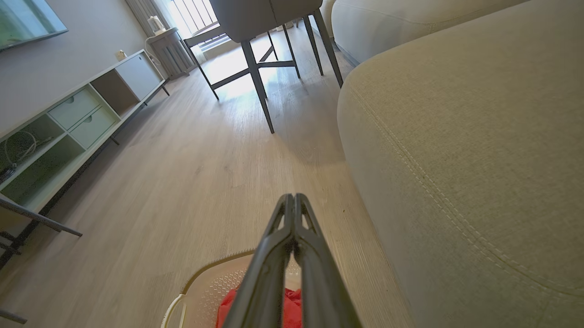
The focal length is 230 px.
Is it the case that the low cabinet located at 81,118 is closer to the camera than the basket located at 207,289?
no
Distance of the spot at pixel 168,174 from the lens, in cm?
About 117.9 centimetres from the camera.
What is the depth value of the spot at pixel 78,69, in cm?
The camera is 195.4 centimetres from the spot at pixel 78,69.
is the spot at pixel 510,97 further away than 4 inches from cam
yes
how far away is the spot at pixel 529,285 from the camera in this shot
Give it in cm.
About 14.1 centimetres from the camera.
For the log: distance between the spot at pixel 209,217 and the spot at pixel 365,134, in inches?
I get 26.0 inches.
